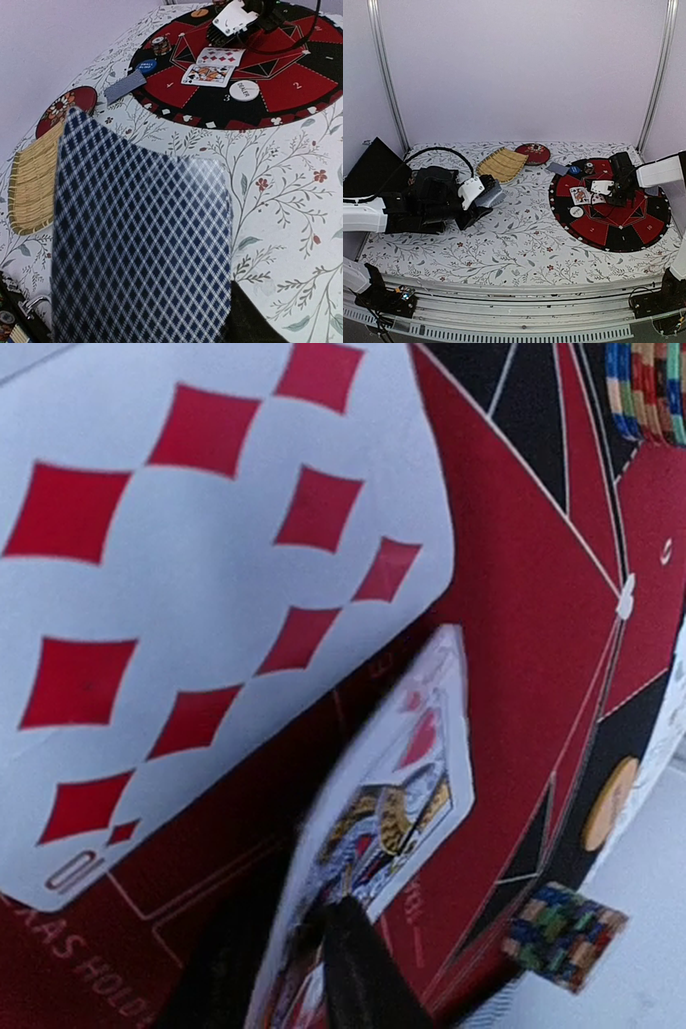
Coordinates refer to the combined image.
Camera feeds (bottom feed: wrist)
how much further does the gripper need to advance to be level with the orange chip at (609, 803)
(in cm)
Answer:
~9.5 centimetres.
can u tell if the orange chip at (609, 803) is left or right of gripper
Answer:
Right.
